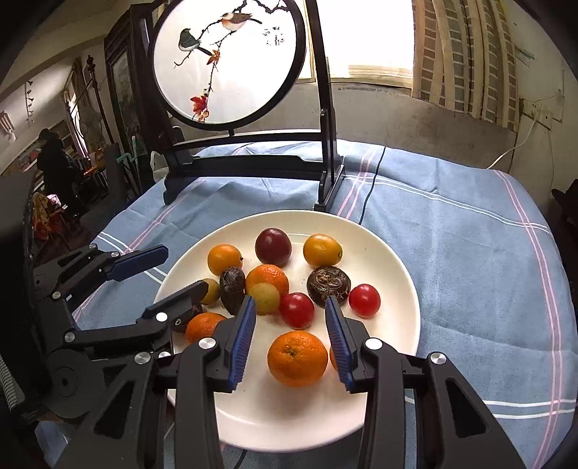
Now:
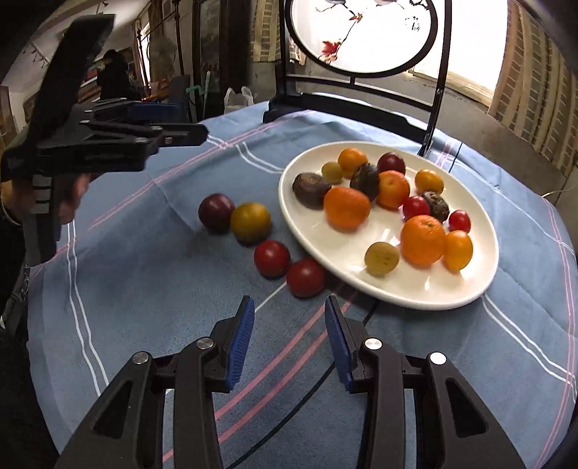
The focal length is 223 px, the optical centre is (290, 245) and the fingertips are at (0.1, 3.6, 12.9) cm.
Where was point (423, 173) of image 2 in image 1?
[312, 242]
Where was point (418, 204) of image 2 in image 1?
[295, 306]
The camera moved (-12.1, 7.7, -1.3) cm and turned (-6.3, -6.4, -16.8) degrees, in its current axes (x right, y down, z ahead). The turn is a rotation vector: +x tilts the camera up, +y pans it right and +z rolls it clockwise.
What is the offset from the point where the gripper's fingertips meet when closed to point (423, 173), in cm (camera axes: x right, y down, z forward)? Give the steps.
Same point in image 1: (312, 242)
Lens distortion: too large to triangulate
Depth by eye: about 24.0 cm
Right of the camera: about 17.2 cm
Down from the camera: about -9.4 cm
From the fingertips = (right, down, depth) - fingertips = (17.2, -9.4, 24.0) - (0.1, 3.6, 12.9) = (17.1, -13.0, 11.1) cm
Would closing now pinch that exact spot? no
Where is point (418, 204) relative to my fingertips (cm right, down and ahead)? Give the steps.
Same point in image 1: (295, 306)
Lens distortion: too large to triangulate
Depth by eye: about 20.1 cm
Right of the camera: about 13.3 cm
Down from the camera: about -4.3 cm
From the fingertips = (right, down, depth) - fingertips = (13.3, -4.3, 20.1) - (0.1, 3.6, 12.9) = (13.2, -7.9, 7.2) cm
Would closing now pinch that exact spot? no
